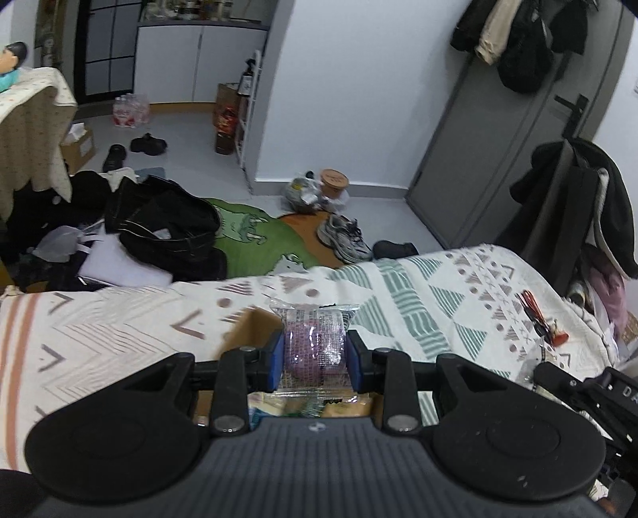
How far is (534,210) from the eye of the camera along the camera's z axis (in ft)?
2.267

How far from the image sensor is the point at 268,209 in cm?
128.7

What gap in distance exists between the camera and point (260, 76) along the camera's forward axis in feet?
3.604

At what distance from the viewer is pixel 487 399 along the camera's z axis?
0.062 m

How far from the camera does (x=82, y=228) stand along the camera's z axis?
32.82 inches

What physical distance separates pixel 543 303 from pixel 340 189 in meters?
0.974

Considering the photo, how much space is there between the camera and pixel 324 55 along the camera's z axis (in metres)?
0.964

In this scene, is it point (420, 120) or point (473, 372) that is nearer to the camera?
point (473, 372)

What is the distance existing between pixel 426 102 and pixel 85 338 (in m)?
1.572

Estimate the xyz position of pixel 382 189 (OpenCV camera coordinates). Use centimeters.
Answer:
(37.0, -41.9, 158.6)

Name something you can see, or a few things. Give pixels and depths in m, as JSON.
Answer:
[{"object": "light wooden lid", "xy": [334, 181], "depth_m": 1.288}, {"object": "brown cardboard box", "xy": [249, 329], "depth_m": 0.268}, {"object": "bed cover", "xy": [399, 287], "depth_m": 0.460}, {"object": "purple snack packet", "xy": [313, 339], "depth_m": 0.142}]

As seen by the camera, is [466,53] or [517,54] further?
[466,53]

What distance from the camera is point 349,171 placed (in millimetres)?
1446

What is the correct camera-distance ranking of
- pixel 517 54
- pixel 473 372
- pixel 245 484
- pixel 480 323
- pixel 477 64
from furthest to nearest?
1. pixel 477 64
2. pixel 517 54
3. pixel 480 323
4. pixel 473 372
5. pixel 245 484

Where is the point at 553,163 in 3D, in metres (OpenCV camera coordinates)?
(0.695, -0.297, 0.624)

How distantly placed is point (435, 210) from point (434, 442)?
161.0 cm

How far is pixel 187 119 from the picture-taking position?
5.938 feet

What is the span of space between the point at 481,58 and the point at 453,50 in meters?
0.243
